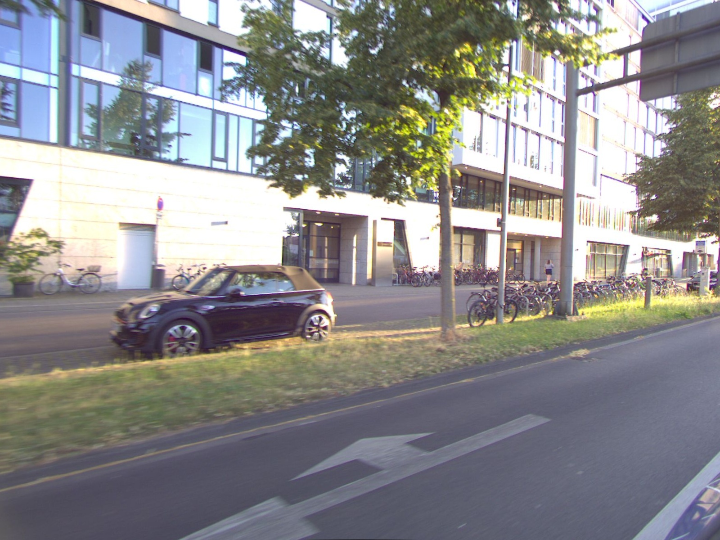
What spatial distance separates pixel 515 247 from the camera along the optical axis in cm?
3737

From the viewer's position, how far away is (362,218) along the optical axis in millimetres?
24395

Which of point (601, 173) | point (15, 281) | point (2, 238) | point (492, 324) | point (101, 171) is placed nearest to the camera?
point (492, 324)

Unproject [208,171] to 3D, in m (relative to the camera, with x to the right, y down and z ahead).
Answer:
(-6.25, -3.92, 18.44)

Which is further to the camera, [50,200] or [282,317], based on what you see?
[50,200]

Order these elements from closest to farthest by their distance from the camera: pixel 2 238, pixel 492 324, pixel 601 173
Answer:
pixel 492 324
pixel 2 238
pixel 601 173

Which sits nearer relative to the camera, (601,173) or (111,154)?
(111,154)

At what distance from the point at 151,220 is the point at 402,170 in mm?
11595

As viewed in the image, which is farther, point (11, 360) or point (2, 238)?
point (2, 238)

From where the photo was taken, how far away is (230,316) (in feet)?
24.0

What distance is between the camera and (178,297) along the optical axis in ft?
23.3

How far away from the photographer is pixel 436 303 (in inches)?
645

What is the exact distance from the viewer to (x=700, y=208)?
21.3 metres

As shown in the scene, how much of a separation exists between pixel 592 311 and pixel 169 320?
11.6 meters

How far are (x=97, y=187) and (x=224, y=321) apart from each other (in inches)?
463

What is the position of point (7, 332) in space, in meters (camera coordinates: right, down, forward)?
(-6.89, 1.17, 8.77)

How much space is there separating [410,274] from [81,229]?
1567 cm

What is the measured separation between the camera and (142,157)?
17.0 meters

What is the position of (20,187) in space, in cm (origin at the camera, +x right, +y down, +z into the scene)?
(-1125, -264, 1484)

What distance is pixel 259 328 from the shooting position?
7.63 metres

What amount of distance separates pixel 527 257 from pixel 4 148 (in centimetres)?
3530

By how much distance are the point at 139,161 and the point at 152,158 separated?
0.57m

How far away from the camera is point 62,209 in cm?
1531
